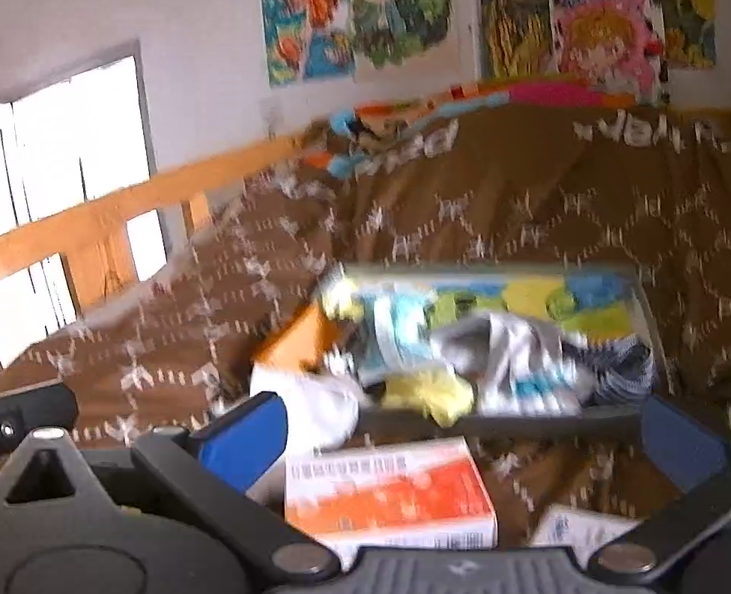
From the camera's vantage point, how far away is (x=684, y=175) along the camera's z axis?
618mm

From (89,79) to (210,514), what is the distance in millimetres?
1985

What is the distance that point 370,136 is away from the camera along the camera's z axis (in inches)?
43.25

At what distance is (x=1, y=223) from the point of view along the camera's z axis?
6.210ft

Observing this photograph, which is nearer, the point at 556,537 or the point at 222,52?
the point at 556,537

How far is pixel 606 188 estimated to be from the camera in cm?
66.6

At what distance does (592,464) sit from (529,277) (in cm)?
29.2

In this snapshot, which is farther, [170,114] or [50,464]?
[170,114]

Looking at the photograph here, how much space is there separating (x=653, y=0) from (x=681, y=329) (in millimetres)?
836

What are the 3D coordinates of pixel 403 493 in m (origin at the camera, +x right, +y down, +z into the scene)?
(0.020, 0.123, 0.333)

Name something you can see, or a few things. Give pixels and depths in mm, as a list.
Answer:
- orange box (391,492): 334 mm
- shallow tray (488,426): 407 mm

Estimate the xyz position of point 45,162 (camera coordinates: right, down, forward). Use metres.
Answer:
(-1.285, -0.493, 1.883)

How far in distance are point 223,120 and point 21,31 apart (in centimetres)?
114.9

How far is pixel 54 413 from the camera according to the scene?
0.169 metres

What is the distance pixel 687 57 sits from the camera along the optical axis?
943 millimetres

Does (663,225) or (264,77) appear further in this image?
(264,77)

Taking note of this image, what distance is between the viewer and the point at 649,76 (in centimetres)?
98.7

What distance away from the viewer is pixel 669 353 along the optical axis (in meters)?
0.474
